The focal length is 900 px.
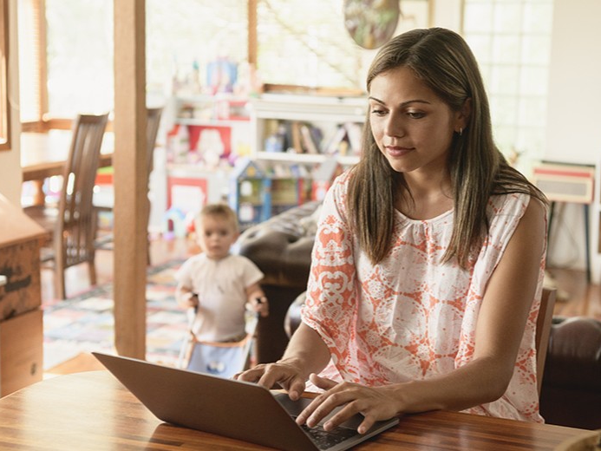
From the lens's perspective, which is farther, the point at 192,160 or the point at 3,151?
the point at 192,160

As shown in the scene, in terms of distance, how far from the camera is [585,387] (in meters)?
2.63

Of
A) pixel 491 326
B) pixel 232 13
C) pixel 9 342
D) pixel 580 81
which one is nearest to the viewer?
pixel 491 326

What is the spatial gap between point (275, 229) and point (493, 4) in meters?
4.10

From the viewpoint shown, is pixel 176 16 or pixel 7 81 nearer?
pixel 7 81

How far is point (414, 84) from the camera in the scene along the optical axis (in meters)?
1.64

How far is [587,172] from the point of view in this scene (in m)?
6.61

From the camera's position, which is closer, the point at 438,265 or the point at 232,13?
the point at 438,265

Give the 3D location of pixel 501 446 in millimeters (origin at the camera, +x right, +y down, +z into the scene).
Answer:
(272, 299, 1225)

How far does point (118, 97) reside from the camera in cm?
358

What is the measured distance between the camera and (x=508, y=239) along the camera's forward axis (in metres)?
1.65

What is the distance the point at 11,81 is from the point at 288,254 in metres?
1.48

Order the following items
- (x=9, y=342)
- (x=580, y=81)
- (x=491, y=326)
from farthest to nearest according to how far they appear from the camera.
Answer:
(x=580, y=81), (x=9, y=342), (x=491, y=326)

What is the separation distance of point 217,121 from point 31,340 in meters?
4.64

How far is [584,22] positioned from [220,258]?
427 centimetres

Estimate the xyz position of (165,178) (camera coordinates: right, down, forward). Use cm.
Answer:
(-122, -43, 811)

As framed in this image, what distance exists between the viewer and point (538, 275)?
1.69 meters

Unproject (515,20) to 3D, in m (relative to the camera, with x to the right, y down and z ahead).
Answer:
(1.71, -1.63, 7.21)

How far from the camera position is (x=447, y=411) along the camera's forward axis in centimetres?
140

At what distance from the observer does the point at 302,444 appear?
1194 mm

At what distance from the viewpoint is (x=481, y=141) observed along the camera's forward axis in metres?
1.74

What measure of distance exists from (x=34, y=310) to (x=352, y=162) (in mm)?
4199

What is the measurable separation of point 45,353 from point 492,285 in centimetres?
333
